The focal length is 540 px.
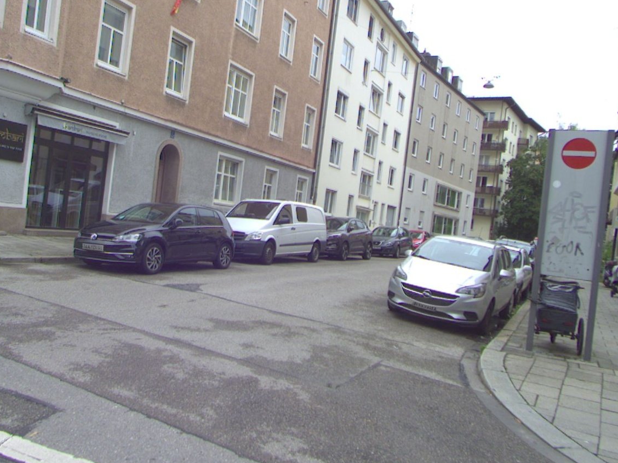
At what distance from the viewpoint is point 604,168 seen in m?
7.44

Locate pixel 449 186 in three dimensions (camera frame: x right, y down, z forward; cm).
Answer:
(1343, -421, 5407)

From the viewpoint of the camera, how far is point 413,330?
8625 mm

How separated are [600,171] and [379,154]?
3091 centimetres

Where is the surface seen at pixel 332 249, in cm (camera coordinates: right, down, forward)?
(80, 62, 2007)

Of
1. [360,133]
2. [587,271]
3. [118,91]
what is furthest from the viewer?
[360,133]

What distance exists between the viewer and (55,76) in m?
12.8

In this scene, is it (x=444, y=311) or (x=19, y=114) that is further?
(x=19, y=114)

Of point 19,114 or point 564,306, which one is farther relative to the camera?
point 19,114

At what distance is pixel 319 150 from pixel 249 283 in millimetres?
19178

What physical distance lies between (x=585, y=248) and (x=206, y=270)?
7.47m

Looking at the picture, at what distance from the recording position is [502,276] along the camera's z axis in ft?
32.3

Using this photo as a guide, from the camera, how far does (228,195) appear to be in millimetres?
21777

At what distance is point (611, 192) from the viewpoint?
7.31m

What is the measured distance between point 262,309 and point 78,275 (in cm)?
352

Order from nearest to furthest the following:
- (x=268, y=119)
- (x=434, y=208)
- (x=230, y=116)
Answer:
(x=230, y=116) → (x=268, y=119) → (x=434, y=208)

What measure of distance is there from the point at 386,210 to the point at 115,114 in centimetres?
2805

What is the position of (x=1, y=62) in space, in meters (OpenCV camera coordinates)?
(-6.92, -3.67, 11.43)

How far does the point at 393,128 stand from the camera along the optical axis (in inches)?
1586

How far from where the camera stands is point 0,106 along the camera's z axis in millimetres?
12059

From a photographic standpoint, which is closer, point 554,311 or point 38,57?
point 554,311

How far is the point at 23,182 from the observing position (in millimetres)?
12866

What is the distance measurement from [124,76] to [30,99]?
3.46 metres
